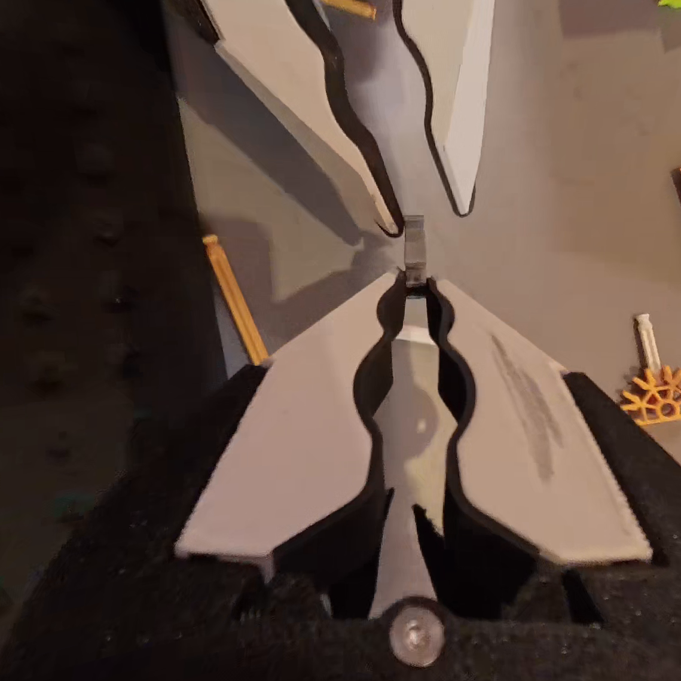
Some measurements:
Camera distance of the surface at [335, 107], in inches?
~4.8 inches
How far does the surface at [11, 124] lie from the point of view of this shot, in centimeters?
~17.3 centimeters
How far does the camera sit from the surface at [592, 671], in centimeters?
~4.6 centimeters
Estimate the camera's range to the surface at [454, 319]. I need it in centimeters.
~10.9 centimeters
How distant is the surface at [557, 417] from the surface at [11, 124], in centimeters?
~18.8 centimeters
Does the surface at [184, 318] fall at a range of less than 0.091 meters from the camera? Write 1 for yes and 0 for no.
0
